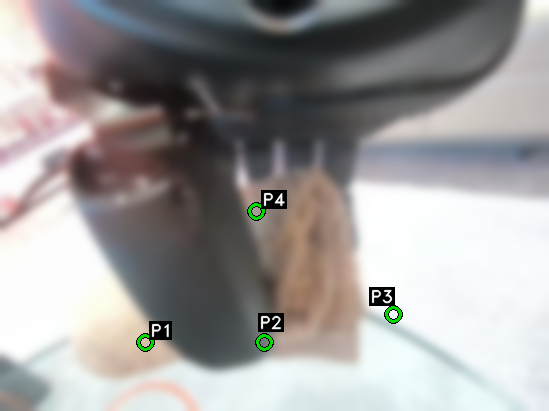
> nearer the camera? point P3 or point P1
point P1
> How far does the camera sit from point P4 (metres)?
0.084 m
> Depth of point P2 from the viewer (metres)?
0.076 m
